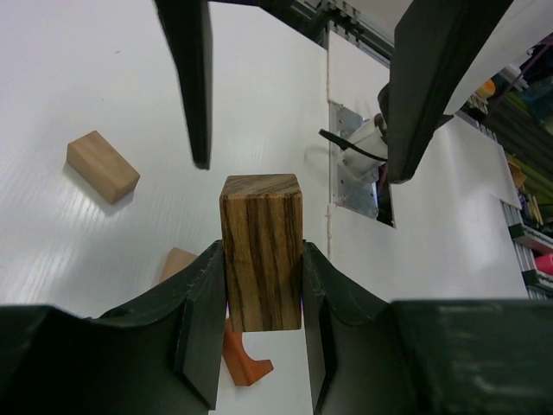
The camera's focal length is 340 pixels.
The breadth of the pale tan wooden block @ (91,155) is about 3.8 centimetres.
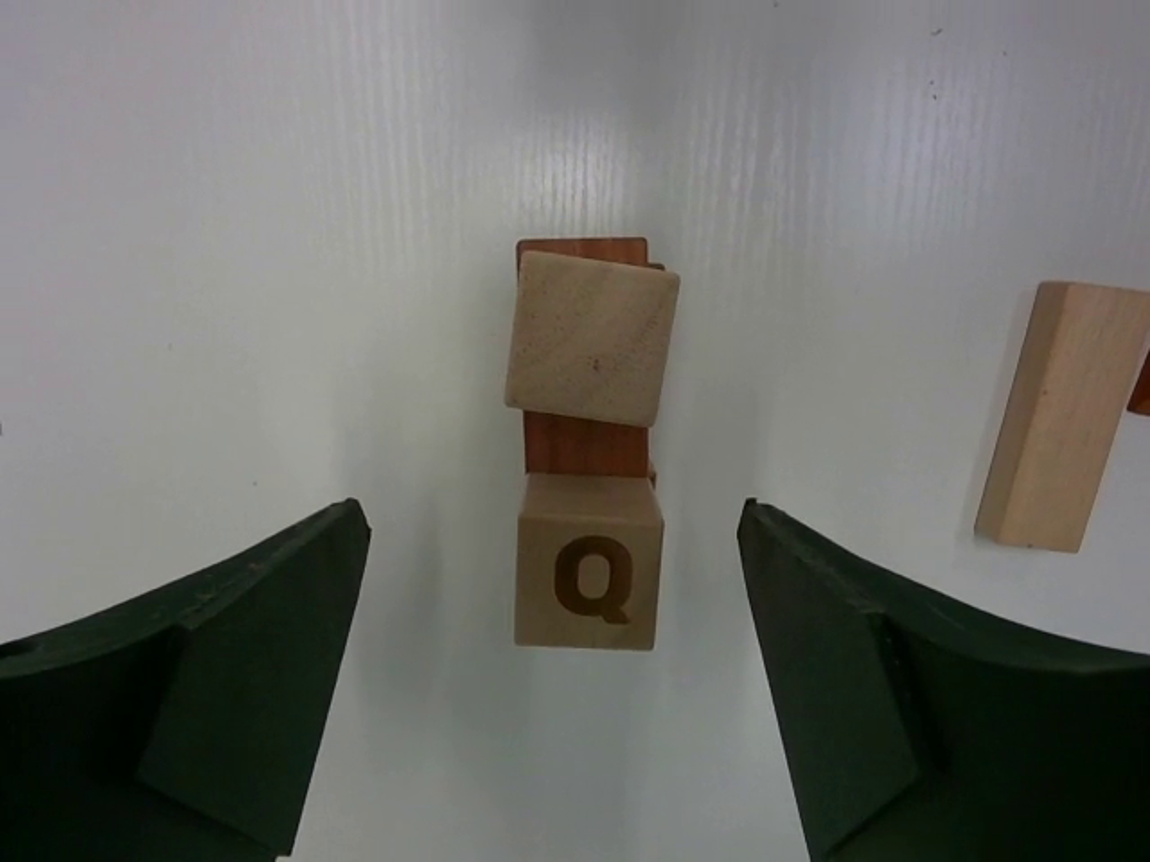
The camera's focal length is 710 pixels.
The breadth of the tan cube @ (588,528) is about 2.8 centimetres.
